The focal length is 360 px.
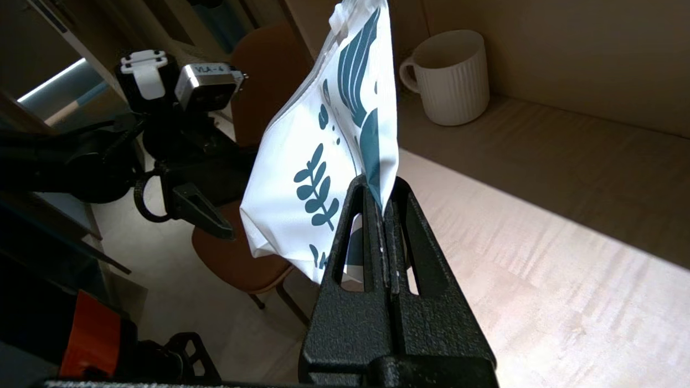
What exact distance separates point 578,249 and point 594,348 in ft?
0.300

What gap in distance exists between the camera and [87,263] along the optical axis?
1828 millimetres

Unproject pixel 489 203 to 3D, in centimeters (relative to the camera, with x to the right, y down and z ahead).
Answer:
(16.3, 1.0, 40.2)

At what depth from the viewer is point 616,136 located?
395 mm

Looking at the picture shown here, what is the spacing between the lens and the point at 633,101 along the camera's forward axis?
381mm

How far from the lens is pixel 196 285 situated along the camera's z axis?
162.4cm

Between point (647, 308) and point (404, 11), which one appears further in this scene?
point (404, 11)

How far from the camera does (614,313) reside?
11.42 inches

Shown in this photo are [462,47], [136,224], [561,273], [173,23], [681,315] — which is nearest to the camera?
[681,315]

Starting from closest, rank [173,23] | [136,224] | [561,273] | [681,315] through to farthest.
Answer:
[681,315] → [561,273] → [173,23] → [136,224]

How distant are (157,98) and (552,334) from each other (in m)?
0.414

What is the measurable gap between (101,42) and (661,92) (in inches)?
104.84

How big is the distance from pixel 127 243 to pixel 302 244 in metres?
2.350

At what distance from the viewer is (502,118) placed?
1.570ft

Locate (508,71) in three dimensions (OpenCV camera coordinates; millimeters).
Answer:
(217, -163, 473)

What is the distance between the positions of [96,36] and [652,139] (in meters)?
2.695

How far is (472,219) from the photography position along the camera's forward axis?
39.8 cm

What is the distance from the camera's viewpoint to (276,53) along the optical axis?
0.978 metres

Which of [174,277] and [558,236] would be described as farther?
[174,277]

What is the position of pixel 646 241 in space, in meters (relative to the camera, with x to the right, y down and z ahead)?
(0.269, 0.042, 0.316)

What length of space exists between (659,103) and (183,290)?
1747 millimetres

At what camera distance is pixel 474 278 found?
35.5 centimetres

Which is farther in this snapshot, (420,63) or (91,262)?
(91,262)
